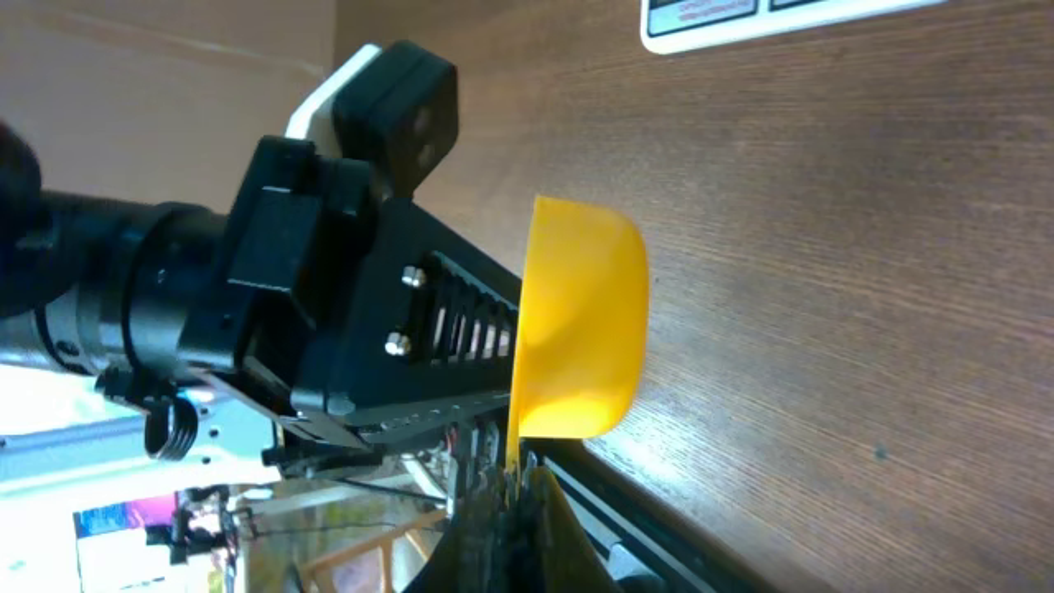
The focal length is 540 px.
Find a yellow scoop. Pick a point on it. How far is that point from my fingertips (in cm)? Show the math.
Where the fingertips would meet: pixel (520, 491), depth ~ 9.5 cm
Yellow scoop: pixel (583, 298), depth ~ 11.5 cm
Ahead = object depth - fingertip depth = 11.5 - 9.5 = 2.0 cm
Right of the fingertips ~ 1.3 cm
Down from the fingertips ~ -3.4 cm
Straight-line distance = sqrt(ahead**2 + right**2 + down**2) = sqrt(2.0**2 + 1.3**2 + (-3.4)**2) = 4.2 cm
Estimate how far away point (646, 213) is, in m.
0.318
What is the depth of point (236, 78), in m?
0.816
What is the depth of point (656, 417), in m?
0.313
